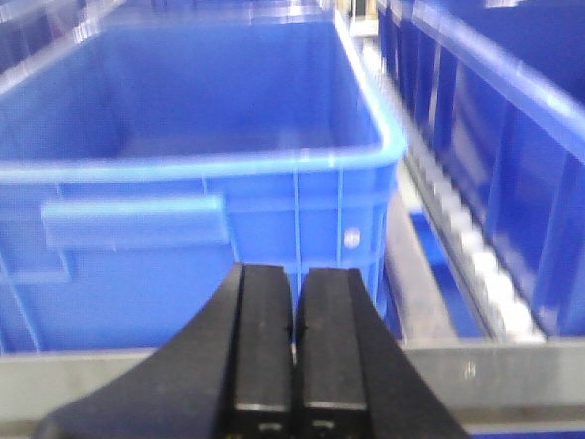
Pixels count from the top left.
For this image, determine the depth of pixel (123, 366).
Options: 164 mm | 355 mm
355 mm

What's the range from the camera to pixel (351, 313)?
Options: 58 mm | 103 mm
103 mm

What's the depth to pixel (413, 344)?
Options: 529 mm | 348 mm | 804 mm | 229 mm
348 mm

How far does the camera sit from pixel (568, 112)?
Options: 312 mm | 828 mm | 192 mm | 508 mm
312 mm

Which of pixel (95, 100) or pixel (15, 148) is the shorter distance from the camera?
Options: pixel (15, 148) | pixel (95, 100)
pixel (15, 148)

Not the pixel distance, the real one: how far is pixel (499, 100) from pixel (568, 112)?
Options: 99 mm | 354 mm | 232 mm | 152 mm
99 mm

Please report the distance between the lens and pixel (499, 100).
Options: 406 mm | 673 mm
406 mm

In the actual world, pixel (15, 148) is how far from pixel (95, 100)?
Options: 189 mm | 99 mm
189 mm

